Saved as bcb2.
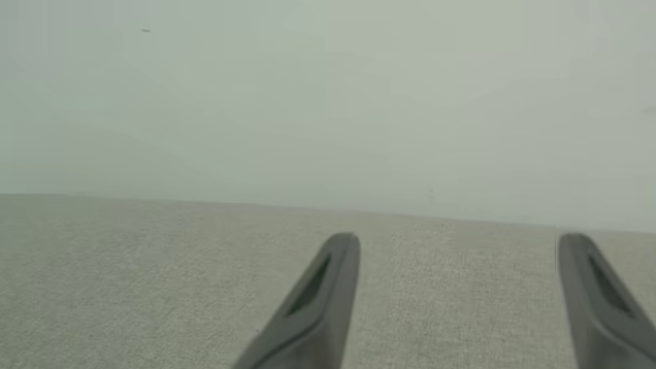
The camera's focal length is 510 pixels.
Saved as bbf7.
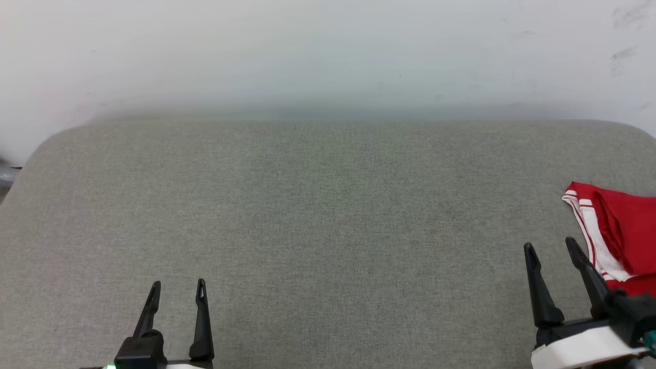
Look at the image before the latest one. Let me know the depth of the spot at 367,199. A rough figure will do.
72 cm
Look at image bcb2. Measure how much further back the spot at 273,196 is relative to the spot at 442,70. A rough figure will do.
16 cm
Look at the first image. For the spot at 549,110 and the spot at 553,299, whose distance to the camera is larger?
the spot at 549,110
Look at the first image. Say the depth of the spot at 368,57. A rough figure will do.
64 cm
